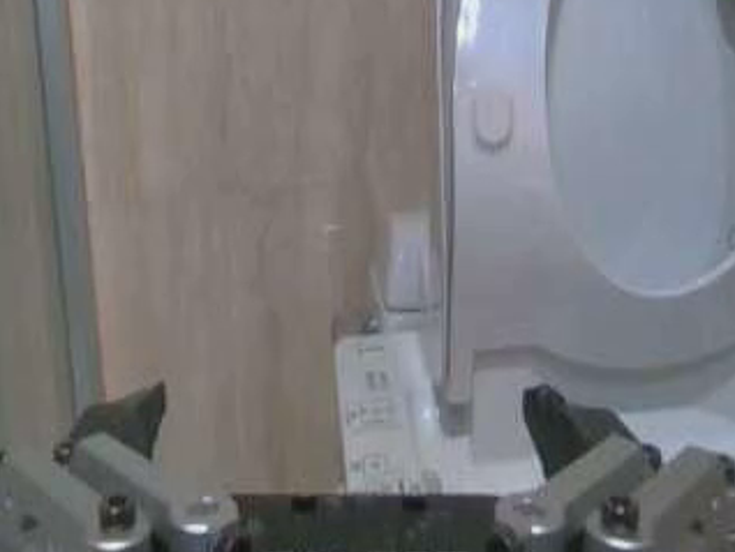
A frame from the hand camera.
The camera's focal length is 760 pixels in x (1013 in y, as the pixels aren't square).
From the camera, how far is the raised lid at [655, 72]? Answer: ~71 cm
How far is the surface at [93, 91] from where the picture was taken? Answer: ~90 cm
I need to know: is the surface at [340, 155] nearer the camera than the surface at [676, 91] is? (Y/N) Answer: N
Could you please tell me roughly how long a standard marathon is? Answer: About 42 kilometres
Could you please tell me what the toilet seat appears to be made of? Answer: It appears to be made of smooth, glossy white plastic.
Kindly provide the distance between the raised lid at [655, 72] and the surface at [676, 91]. Answer: ~2 cm
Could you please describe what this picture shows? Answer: The picture shows a white toilet with a control panel on its side, next to a beige wood-look panel, with the dark tips and grey arms of a gripper along the bottom edge.
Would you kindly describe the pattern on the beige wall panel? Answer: It has a faint, streaky pattern that resembles wood grain.
